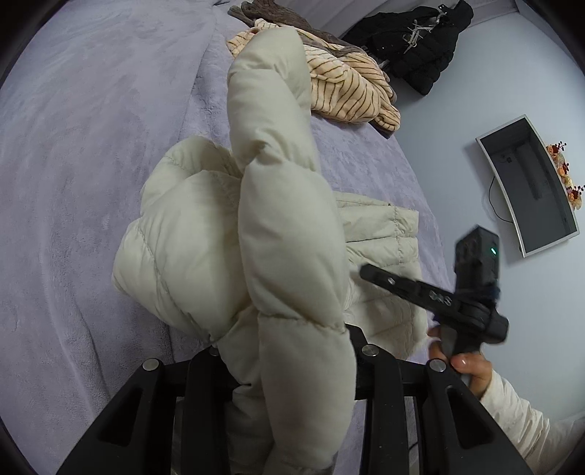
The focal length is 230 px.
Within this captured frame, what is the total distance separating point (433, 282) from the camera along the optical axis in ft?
1.55

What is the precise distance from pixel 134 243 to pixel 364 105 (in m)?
0.50

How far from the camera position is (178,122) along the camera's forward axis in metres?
0.21

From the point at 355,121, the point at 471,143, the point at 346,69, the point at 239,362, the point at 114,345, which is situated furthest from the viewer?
the point at 471,143

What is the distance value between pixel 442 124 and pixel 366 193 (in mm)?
1320

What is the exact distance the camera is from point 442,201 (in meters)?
1.16

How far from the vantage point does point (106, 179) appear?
146 millimetres

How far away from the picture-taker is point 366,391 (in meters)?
0.07

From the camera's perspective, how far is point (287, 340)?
0.199 feet

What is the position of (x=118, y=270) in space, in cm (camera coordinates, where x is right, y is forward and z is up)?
(-8.2, 8.1, -1.0)

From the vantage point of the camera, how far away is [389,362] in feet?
0.24

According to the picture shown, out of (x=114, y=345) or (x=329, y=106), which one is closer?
(x=114, y=345)

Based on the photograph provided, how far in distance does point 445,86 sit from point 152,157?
1.81m

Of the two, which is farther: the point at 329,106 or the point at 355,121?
the point at 355,121

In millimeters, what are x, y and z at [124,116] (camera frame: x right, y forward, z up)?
(-186, 160, 145)

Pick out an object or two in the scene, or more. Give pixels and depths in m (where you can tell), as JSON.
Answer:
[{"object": "lavender bed", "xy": [91, 128]}, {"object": "brown garment", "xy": [270, 11]}, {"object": "striped beige garment", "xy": [347, 91], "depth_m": 0.379}, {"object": "black jacket", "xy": [413, 44]}, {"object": "cream puffer jacket", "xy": [190, 238]}, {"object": "monitor", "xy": [529, 186]}]

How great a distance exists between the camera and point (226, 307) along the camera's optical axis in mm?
79
